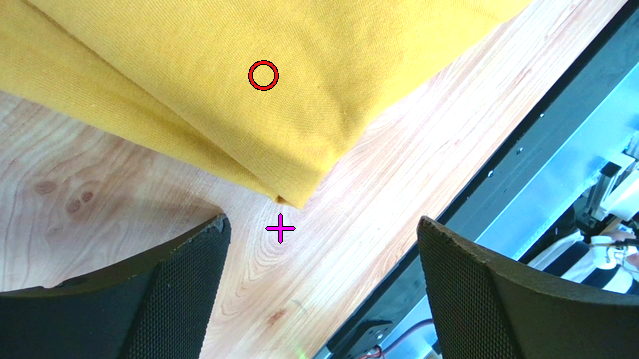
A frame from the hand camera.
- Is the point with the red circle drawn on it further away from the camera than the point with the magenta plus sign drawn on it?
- No.
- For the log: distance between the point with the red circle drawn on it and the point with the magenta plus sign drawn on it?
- Around 3.5 inches.
